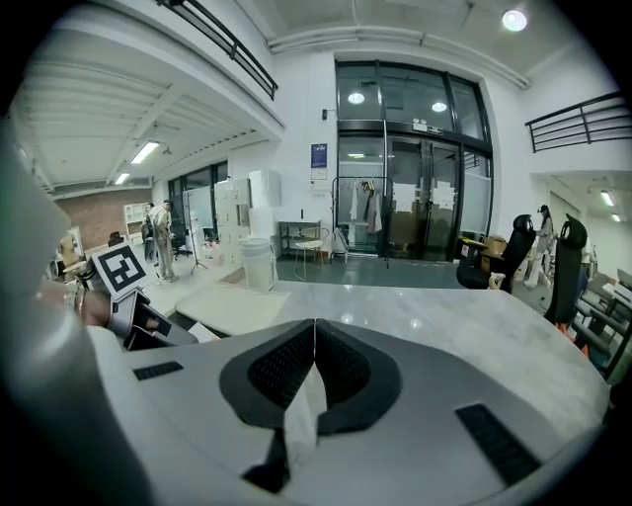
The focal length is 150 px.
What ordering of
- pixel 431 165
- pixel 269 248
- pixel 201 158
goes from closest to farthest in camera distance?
pixel 269 248, pixel 431 165, pixel 201 158

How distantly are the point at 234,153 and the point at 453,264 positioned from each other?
5.268 meters

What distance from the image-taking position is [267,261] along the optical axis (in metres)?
0.415

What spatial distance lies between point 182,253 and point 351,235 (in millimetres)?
4887

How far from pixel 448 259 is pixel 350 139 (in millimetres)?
3164

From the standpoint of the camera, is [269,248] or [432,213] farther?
[432,213]

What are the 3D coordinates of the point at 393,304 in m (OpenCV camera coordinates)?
(0.222, 0.156, 0.384)

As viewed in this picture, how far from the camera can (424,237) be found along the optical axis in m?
2.607

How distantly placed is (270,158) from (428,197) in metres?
3.160

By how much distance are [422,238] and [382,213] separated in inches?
38.50

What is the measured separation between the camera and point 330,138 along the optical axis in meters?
2.288

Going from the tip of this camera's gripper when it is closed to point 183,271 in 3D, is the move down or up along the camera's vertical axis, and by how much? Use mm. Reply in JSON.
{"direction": "down", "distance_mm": 419}

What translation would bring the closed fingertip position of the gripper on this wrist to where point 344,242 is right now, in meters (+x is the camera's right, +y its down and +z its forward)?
(0.513, -0.187, 2.518)

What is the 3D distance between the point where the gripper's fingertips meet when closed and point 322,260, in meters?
2.603

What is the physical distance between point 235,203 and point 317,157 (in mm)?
1731

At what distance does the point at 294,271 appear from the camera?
7.607 feet

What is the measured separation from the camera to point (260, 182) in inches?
95.39

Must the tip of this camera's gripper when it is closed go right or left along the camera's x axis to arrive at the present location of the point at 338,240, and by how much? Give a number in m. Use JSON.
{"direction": "right", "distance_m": 0.406}

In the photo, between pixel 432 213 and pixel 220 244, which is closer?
pixel 432 213

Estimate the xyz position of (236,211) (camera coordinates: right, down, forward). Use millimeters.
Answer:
(-1504, -725, 2603)

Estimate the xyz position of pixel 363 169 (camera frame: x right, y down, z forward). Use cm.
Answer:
(90.7, -151.9, 254.5)

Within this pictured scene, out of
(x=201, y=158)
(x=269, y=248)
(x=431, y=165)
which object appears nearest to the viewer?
(x=269, y=248)

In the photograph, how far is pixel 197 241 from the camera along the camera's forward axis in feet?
10.672

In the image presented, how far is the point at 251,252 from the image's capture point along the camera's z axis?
0.391 metres

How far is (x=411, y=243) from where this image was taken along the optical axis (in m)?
2.702

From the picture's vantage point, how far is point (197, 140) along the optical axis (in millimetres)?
2303

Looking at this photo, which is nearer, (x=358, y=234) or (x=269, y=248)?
(x=269, y=248)
